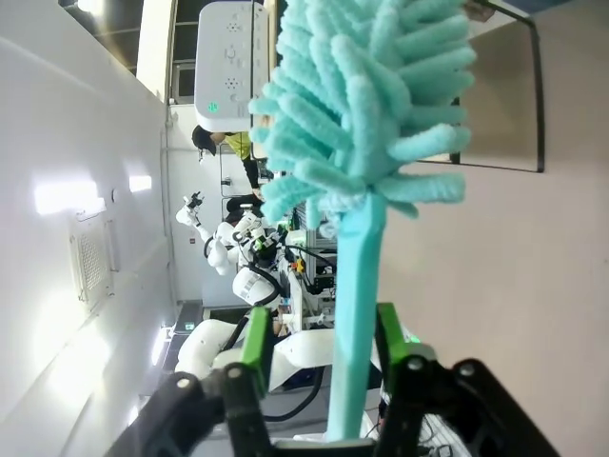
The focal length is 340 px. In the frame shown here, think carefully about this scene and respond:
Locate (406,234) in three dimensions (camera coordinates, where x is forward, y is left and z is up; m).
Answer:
(0.738, -0.228, -0.001)

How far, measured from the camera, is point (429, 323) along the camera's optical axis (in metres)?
0.645

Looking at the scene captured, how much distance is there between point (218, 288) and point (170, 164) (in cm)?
234.3

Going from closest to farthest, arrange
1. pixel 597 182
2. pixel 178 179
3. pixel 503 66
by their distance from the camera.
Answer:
pixel 597 182, pixel 503 66, pixel 178 179

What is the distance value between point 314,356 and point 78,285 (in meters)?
2.397

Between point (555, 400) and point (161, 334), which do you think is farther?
point (161, 334)

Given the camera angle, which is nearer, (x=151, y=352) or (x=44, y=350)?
(x=44, y=350)

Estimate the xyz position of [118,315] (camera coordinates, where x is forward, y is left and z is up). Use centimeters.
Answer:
(316.5, 195.3, -85.4)

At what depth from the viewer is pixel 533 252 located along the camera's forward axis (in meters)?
0.373

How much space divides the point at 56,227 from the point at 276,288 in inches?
79.70

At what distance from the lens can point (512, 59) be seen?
362 mm

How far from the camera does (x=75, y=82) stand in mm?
2255

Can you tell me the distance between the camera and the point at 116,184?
336.6 cm

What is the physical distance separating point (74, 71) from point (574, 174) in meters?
3.233

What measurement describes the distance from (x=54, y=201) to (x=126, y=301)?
5.538 ft

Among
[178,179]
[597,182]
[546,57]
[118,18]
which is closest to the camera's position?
[597,182]

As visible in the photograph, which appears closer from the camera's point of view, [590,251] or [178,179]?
[590,251]

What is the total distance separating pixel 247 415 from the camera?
0.084 meters

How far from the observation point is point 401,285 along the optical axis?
0.777 meters

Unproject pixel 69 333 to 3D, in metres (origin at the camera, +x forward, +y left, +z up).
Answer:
(2.120, 1.800, -0.763)

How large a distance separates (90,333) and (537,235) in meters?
3.113

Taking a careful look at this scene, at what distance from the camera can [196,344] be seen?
98.6 cm

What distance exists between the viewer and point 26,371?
148.7cm
